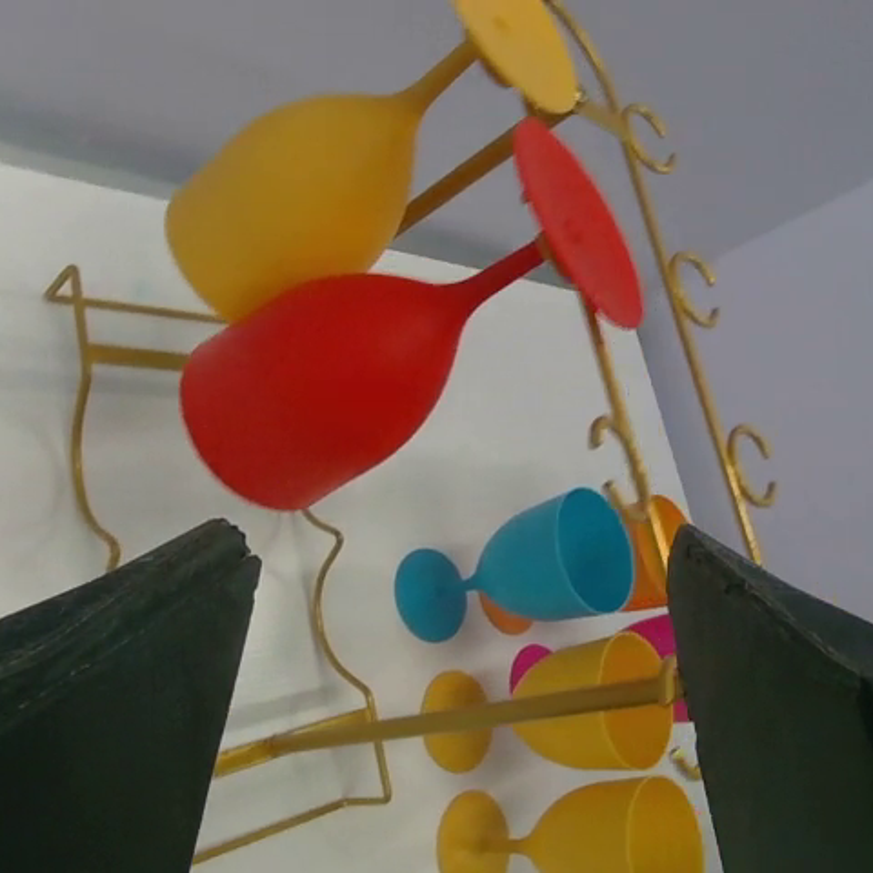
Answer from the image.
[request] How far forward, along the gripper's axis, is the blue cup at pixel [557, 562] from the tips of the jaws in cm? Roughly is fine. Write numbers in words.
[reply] seventeen centimetres
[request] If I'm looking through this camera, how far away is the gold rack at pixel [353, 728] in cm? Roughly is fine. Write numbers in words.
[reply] forty centimetres
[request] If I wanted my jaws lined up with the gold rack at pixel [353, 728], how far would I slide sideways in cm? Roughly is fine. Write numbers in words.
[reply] six centimetres to the left
